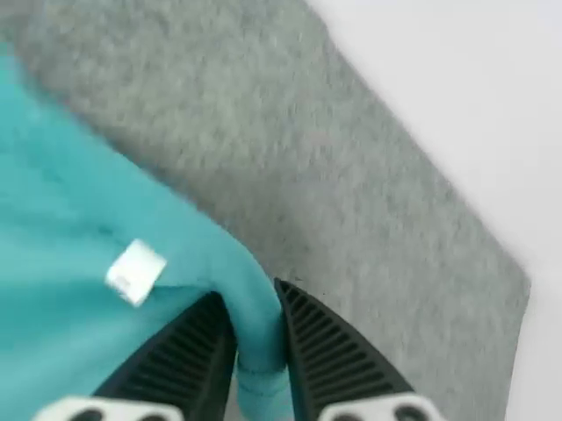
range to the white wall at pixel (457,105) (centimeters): 34.7
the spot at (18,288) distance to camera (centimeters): 12.9
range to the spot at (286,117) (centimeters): 28.0
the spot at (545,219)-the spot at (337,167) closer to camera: spot at (337,167)
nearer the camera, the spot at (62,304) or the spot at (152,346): spot at (152,346)
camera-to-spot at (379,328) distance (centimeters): 32.4
